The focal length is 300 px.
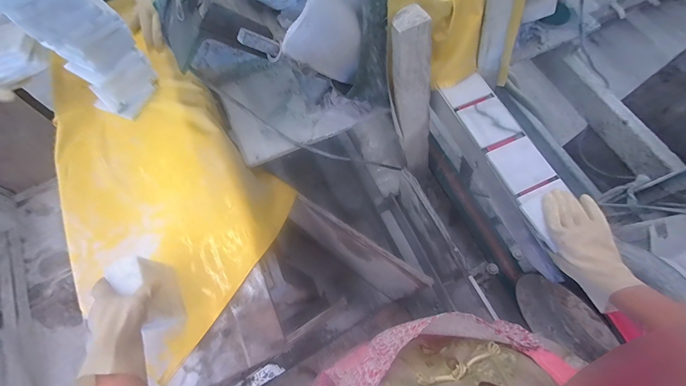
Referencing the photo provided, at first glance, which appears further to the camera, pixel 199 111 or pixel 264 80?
pixel 264 80

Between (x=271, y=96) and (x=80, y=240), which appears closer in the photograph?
(x=80, y=240)

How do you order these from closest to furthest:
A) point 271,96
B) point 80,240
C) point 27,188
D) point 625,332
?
point 625,332 < point 80,240 < point 271,96 < point 27,188

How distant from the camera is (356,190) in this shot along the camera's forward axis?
139.9cm

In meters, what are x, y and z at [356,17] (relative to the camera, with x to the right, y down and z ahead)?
(0.023, -0.302, 0.524)

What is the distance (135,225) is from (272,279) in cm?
28.5

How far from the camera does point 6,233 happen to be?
1.157 m

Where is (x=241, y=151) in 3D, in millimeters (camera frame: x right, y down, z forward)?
(-234, -97, 701)

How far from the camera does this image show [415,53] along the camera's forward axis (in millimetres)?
571

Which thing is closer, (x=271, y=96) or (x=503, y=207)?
(x=503, y=207)

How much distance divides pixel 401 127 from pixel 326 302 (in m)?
0.839

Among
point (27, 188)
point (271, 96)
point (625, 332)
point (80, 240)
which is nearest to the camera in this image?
point (625, 332)

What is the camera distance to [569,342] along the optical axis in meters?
0.748

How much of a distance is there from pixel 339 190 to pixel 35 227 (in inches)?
47.49

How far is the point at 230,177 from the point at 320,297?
0.806 m

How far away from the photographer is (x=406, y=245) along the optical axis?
1.160 metres

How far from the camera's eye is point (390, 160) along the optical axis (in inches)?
56.26

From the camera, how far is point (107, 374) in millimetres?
338

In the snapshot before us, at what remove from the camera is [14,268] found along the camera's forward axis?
111.6cm

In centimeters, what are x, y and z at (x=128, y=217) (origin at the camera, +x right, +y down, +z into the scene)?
(-41.5, 4.6, 58.6)

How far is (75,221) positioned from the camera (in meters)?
0.591

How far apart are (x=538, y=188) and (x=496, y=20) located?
0.359 metres

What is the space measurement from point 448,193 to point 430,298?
0.440m
